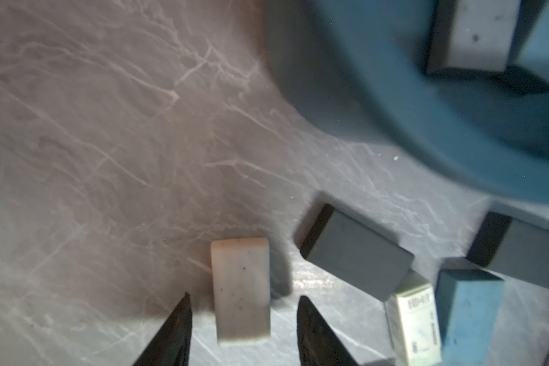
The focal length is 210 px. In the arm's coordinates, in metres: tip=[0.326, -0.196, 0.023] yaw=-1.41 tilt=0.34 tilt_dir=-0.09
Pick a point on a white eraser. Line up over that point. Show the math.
White eraser: pixel (239, 256)
Spot straight below the gripper: (246, 308)
Gap right in the image: about -0.004 m
Gap up in the image: about 0.024 m
Image right, in the arm's axes = (cos(yaw), sin(yaw)) = (cos(-1.41), sin(-1.41)) = (0.160, -0.987)
Image up, in the arm's axes = (-sin(yaw), cos(yaw)) = (0.987, 0.160)
Move = gap right * image right + gap up * image up = -0.004 * (0.160, -0.987) + 0.024 * (0.987, 0.160) = (0.023, 0.008) m
New position = tip + move = (0.326, -0.196) + (0.023, 0.008) = (0.349, -0.188) m
Distance to move = sqrt(0.023^2 + 0.008^2) = 0.024 m
Lined up already (within 0.02 m)? 0.024 >= 0.02, so no
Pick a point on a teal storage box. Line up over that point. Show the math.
Teal storage box: pixel (470, 290)
Spot straight below the gripper: (246, 308)
Gap right in the image: about 0.104 m
Gap up in the image: about 0.004 m
Image right, in the arm's axes = (cos(yaw), sin(yaw)) = (cos(-1.41), sin(-1.41)) = (0.160, -0.987)
Image up, in the arm's axes = (-sin(yaw), cos(yaw)) = (0.987, 0.160)
Move = gap right * image right + gap up * image up = 0.104 * (0.160, -0.987) + 0.004 * (0.987, 0.160) = (0.021, -0.102) m
New position = tip + move = (0.326, -0.196) + (0.021, -0.102) = (0.347, -0.298) m
Distance to move = sqrt(0.021^2 + (-0.102)^2) = 0.104 m
Lined up already (within 0.02 m)? 0.104 >= 0.02, so no
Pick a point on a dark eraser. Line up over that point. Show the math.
Dark eraser: pixel (343, 247)
Spot straight below the gripper: (246, 308)
Gap right in the image: about 0.041 m
Gap up in the image: about 0.027 m
Image right, in the arm's axes = (cos(yaw), sin(yaw)) = (cos(-1.41), sin(-1.41)) = (0.160, -0.987)
Image up, in the arm's axes = (-sin(yaw), cos(yaw)) = (0.987, 0.160)
Move = gap right * image right + gap up * image up = 0.041 * (0.160, -0.987) + 0.027 * (0.987, 0.160) = (0.033, -0.036) m
New position = tip + move = (0.326, -0.196) + (0.033, -0.036) = (0.359, -0.232) m
Distance to move = sqrt(0.033^2 + (-0.036)^2) = 0.049 m
Lined up already (within 0.02 m)? 0.049 >= 0.02, so no
